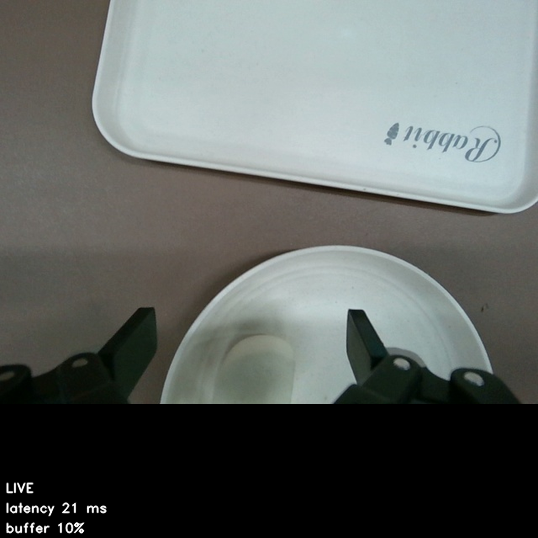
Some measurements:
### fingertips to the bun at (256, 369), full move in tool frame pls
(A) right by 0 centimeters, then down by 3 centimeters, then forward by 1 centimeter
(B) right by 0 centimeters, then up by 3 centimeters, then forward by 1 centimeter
A

